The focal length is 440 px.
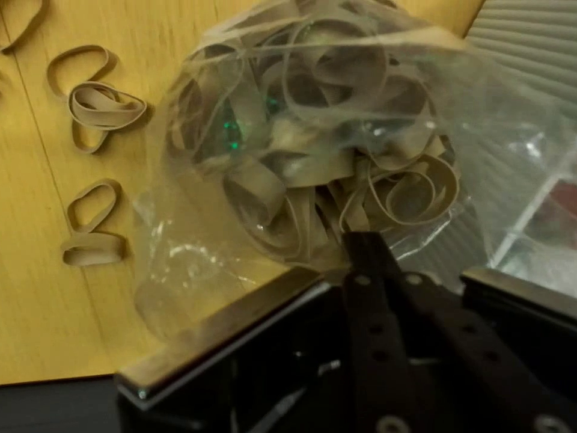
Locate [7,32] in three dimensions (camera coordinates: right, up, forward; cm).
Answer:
(-18.7, 12.2, 29.3)

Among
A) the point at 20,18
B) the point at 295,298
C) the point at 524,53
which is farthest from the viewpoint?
the point at 20,18

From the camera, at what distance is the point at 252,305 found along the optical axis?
114 mm

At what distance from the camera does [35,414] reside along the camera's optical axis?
45.0cm

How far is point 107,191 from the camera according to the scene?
0.35 meters

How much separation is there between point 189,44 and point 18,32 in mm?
112

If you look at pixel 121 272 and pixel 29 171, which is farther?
pixel 121 272

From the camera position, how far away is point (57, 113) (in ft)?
1.05

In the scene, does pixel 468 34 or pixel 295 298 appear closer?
pixel 295 298

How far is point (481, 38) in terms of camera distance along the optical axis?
294mm

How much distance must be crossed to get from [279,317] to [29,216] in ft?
1.07

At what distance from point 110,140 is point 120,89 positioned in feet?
0.13

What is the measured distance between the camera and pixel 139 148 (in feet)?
1.11

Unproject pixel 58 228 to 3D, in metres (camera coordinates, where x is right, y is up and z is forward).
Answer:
(-0.190, -0.010, 0.365)

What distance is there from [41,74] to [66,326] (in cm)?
23.1

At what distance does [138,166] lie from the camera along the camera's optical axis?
0.35 metres

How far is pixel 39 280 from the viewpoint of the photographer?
1.273 feet

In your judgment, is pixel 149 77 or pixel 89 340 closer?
pixel 149 77

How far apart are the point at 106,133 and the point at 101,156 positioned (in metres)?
0.02

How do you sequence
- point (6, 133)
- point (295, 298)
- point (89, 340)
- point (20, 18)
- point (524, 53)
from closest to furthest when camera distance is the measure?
point (295, 298) → point (524, 53) → point (20, 18) → point (6, 133) → point (89, 340)

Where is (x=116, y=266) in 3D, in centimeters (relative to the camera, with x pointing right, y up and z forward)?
(-15.1, -4.4, 38.8)

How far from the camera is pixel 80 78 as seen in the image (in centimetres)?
31.1

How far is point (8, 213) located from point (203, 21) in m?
0.22
